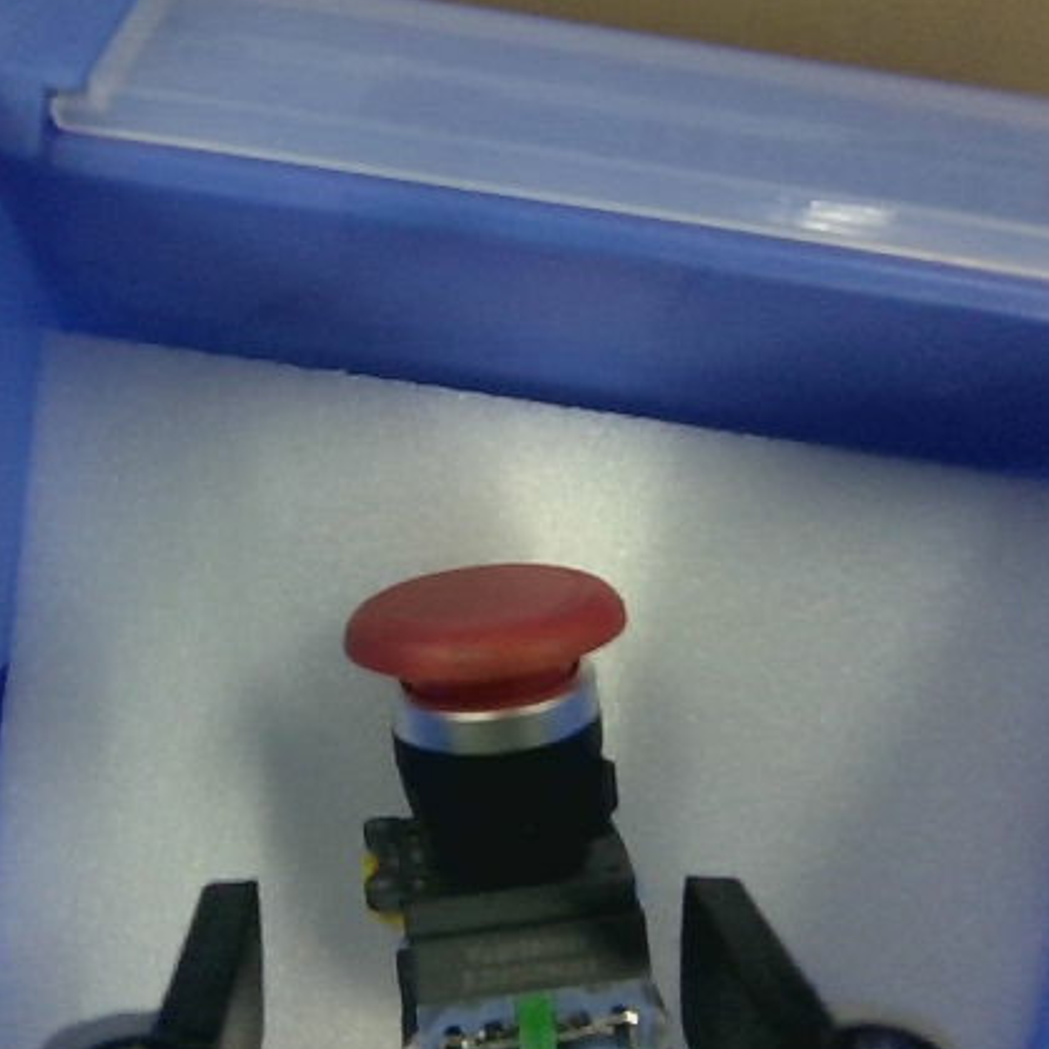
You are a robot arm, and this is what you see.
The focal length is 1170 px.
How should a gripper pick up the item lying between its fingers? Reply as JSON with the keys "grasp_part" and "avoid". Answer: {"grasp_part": "the sides of the black body", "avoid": "pressing the red head or squeezing the exposed metal terminals"}
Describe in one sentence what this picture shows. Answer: A push-button switch with a red mushroom-shaped head and a black body lies on a white liner inside a blue bin, with two black gripper fingers on either side of it.
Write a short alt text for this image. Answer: Gripper fingers reaching around a red-topped push-button switch in a blue bin.
What gripper opening do I need for the red button near <488, 626> (millimeters)? Answer: 37
